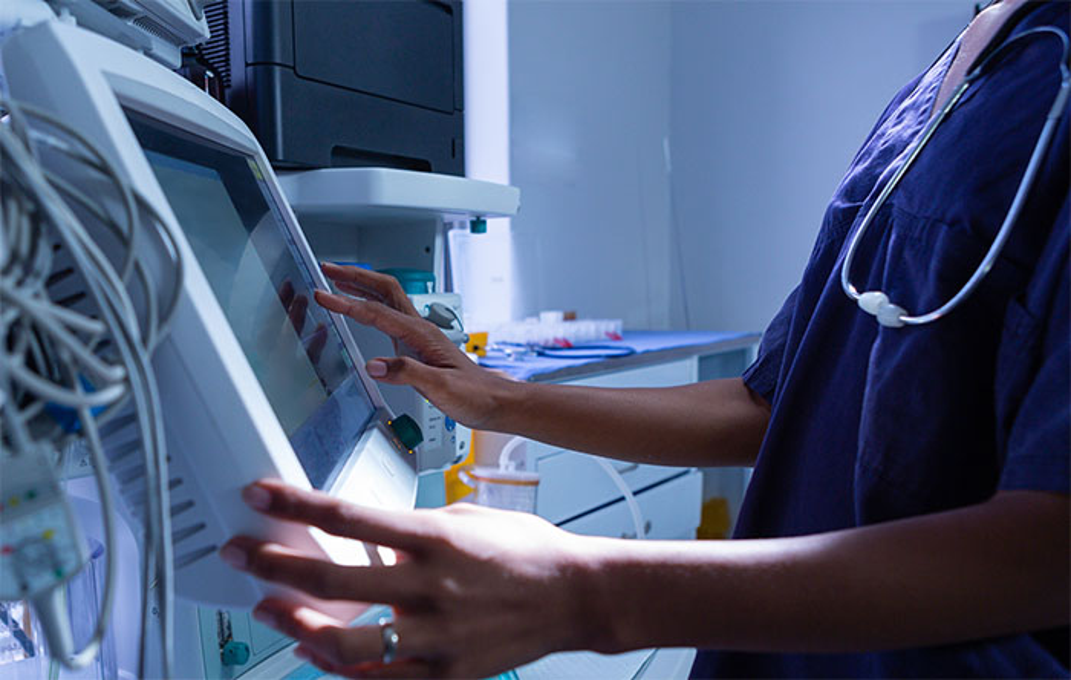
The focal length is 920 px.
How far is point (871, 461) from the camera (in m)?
0.54
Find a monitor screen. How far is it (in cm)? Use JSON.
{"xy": [262, 291], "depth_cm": 58.7}
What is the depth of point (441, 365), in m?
0.74
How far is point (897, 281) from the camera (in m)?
0.56
